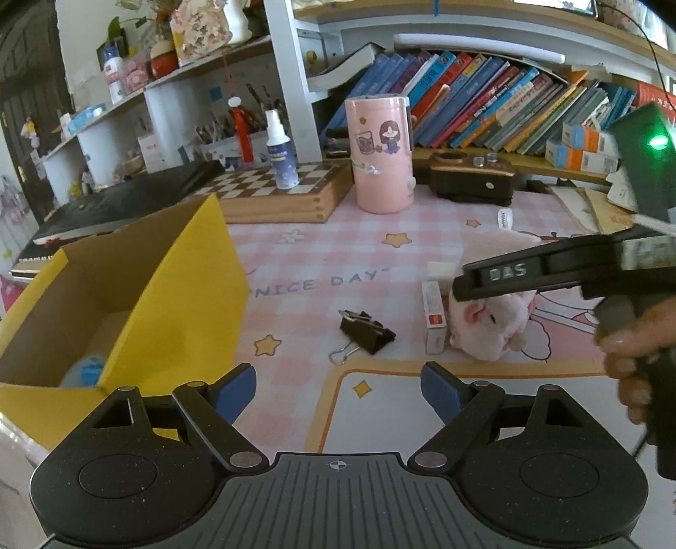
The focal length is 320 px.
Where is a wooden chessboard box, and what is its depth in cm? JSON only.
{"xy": [279, 194], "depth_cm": 42.3}
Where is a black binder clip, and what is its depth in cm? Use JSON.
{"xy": [366, 333], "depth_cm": 24.9}
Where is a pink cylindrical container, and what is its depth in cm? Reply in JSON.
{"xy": [382, 154], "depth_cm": 37.1}
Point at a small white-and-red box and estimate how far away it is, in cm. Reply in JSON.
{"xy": [434, 321], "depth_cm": 22.5}
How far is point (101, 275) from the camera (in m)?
0.303
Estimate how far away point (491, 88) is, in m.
0.418
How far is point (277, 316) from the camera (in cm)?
29.8
